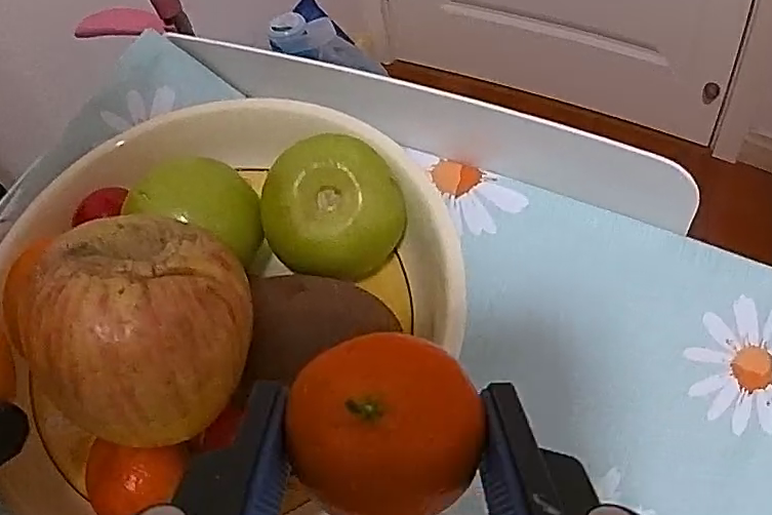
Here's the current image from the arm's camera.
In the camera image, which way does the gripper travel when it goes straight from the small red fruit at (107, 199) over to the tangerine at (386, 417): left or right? right
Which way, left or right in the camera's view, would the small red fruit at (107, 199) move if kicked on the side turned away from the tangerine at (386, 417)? right
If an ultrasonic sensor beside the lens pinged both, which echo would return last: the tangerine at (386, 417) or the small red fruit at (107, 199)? the small red fruit
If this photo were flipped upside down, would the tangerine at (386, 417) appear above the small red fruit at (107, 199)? yes
